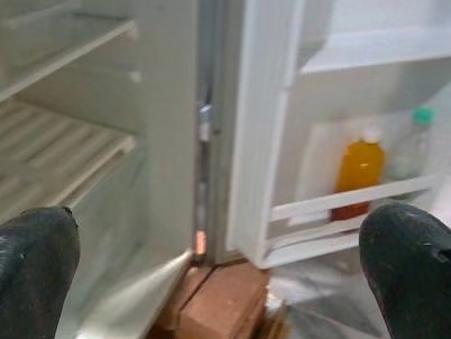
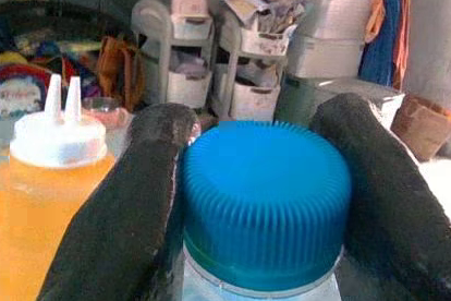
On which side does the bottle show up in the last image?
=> left
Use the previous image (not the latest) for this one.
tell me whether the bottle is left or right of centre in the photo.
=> right
